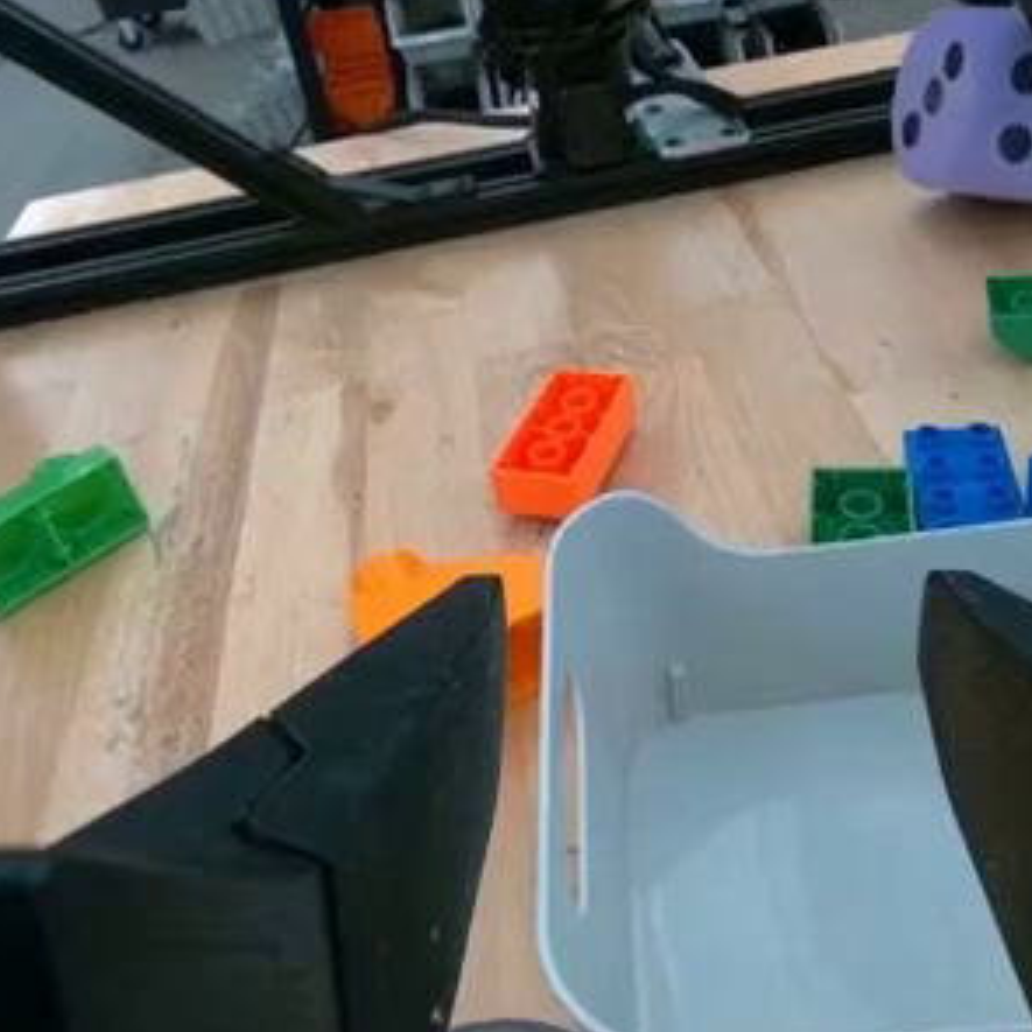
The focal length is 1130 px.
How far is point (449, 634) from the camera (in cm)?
8.9
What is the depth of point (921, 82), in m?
0.51
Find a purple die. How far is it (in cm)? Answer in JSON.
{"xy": [995, 138], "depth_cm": 48.6}
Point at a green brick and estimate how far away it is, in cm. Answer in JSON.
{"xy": [29, 536], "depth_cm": 39.7}
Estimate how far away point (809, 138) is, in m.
0.60
